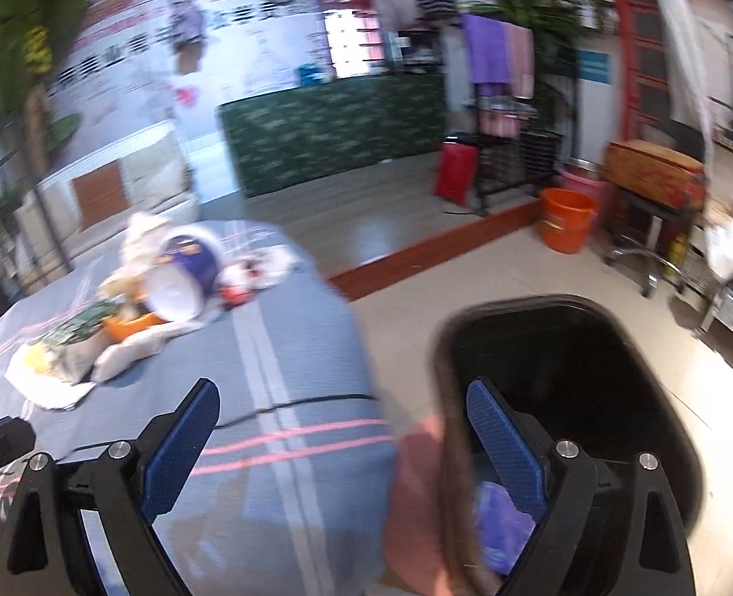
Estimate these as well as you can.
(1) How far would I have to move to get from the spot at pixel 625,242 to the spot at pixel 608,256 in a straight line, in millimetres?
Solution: 249
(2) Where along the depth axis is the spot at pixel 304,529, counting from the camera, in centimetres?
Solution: 15.9
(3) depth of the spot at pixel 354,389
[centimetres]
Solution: 23.5
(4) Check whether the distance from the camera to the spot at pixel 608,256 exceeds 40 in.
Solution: yes
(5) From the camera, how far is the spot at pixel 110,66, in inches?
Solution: 57.0
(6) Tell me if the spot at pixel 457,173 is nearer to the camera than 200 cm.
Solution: yes
